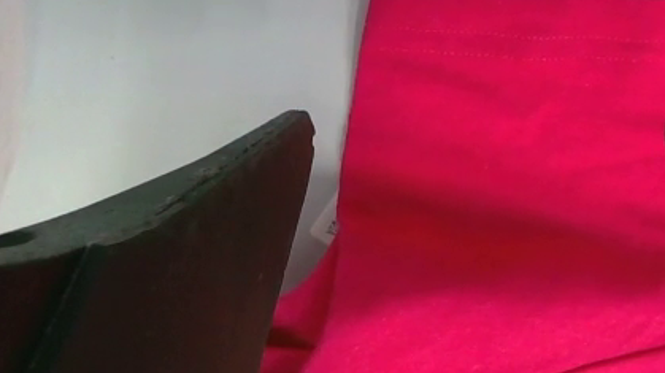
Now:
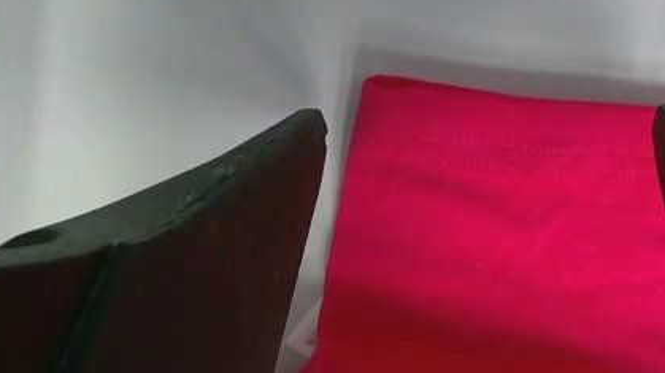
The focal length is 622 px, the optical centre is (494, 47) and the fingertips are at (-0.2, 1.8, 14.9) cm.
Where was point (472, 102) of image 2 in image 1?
out of view
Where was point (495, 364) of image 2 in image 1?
[495, 243]
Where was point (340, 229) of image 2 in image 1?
[354, 121]
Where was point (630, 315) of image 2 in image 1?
[613, 193]
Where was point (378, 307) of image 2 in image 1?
[390, 194]
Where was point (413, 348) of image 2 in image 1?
[422, 232]
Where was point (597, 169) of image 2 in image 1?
[579, 55]
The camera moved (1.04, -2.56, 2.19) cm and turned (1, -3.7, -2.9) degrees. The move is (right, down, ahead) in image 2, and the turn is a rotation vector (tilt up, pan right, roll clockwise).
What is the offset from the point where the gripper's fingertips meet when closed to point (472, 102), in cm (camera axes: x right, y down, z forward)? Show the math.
In image 1: out of view, so can't triangulate
Depth by eye ≈ 15.8 cm
Right of the camera = (x - centre x) × depth / focal length = (472 - 494) × 15.8 / 622 = -0.6 cm
Down from the camera = (y - centre y) × depth / focal length = (102 - 47) × 15.8 / 622 = 1.4 cm
Offset = (right, down, depth) - fingertips = (-0.6, 1.4, 15.8) - (-0.2, 1.8, 14.9) = (-0.4, -0.4, 0.9) cm
Between the fingers? maybe
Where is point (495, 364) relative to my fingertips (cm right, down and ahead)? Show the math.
In image 1: (495, 243)
Lens distortion: small
Without the rotation = (495, 243) rotated by (-1, 3.7, 2.9) degrees = (525, 256)
Disparity in y = 256 - 364 = -108 px
Pixels from centre = 256 - 47 = 209 px
Depth = (focal length × move down - pixels from centre × move ahead) / disparity = (622 × (-2.56) - 209 × 2.19) / (-108) = (-1592.32 - 457.71) / (-108) = -2050.03 / (-108) = 19.0 cm
Right of the camera = (x - centre x) × depth / focal length = (495 - 494) × 19.0 / 622 = 0.0 cm
Down from the camera = (y - centre y) × depth / focal length = (364 - 47) × 19.0 / 622 = 9.7 cm
Offset = (right, down, depth) - fingertips = (0.0, 9.7, 19.0) - (-0.2, 1.8, 14.9) = (0.2, 7.9, 4.1) cm
Between the fingers? no
